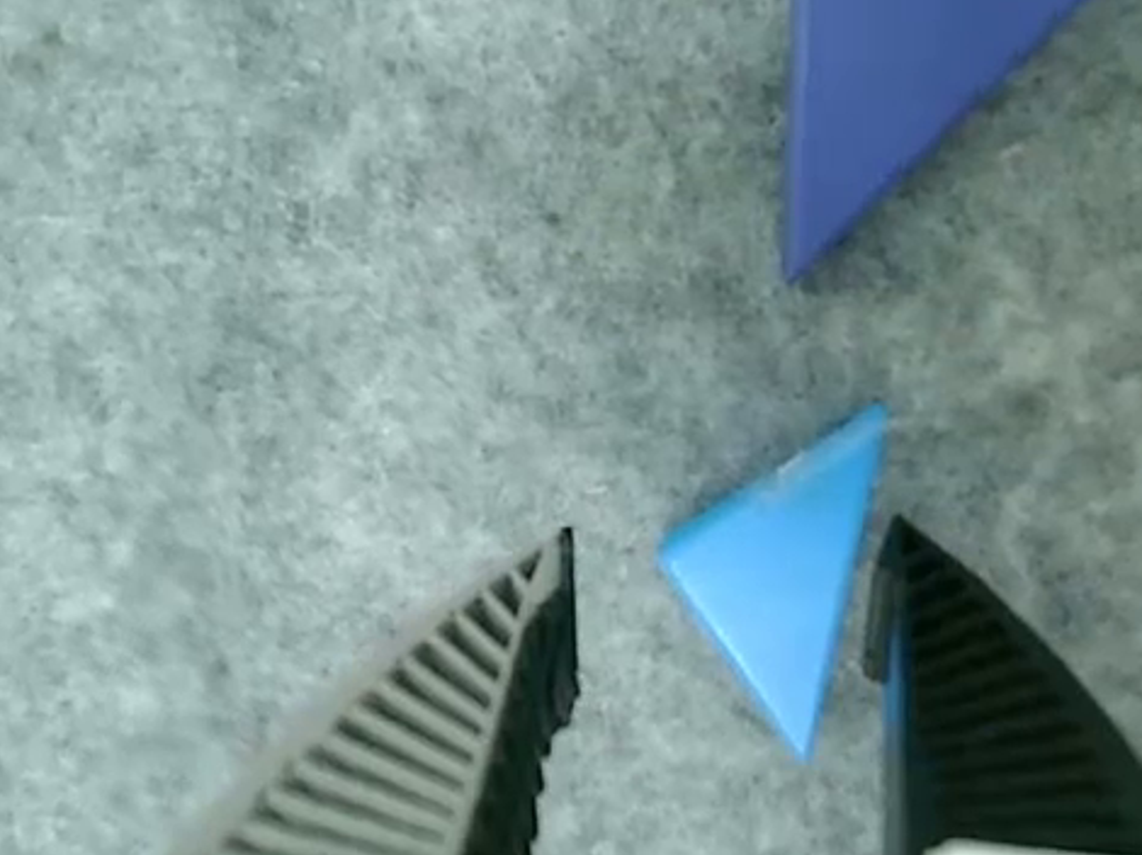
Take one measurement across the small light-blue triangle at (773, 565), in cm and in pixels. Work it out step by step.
Real size ≈ 2.4 cm
Opposite edges: (666, 539), (848, 583)
Size in the image = sqrt((848 - 666)^2 + (583 - 539)^2) = 187 px
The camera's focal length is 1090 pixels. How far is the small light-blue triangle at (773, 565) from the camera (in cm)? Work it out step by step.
Distance = focal length * real size / size in the image = 1090 * 2.4 / 187 = 14.0 cm
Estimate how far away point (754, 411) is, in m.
0.144
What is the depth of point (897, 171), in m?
0.129
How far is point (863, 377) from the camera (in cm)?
14.3
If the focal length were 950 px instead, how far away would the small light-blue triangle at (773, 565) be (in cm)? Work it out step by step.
Distance = focal length * real size / size in the image = 950 * 2.4 / 187 = 12.2 cm
